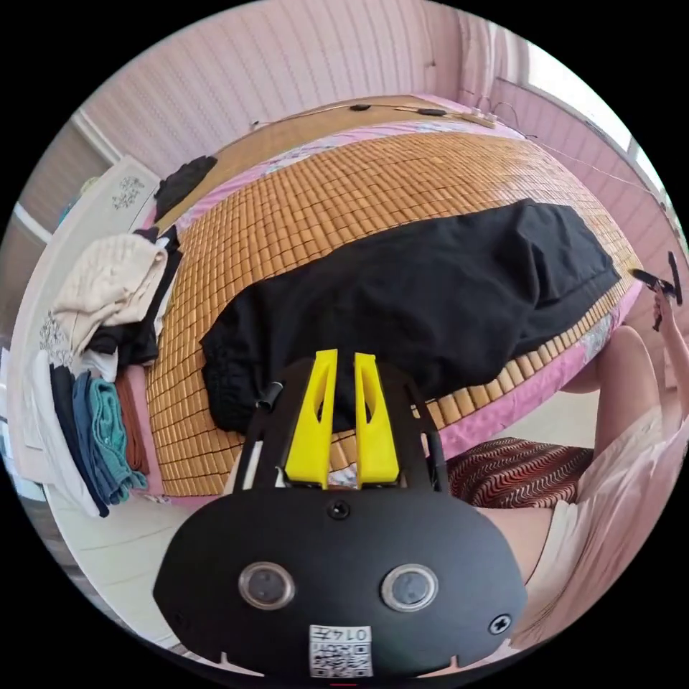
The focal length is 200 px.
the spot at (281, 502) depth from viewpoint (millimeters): 47
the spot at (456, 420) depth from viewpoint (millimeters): 269
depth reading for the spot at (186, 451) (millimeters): 339
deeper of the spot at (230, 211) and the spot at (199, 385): spot at (230, 211)
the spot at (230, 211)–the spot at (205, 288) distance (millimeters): 337
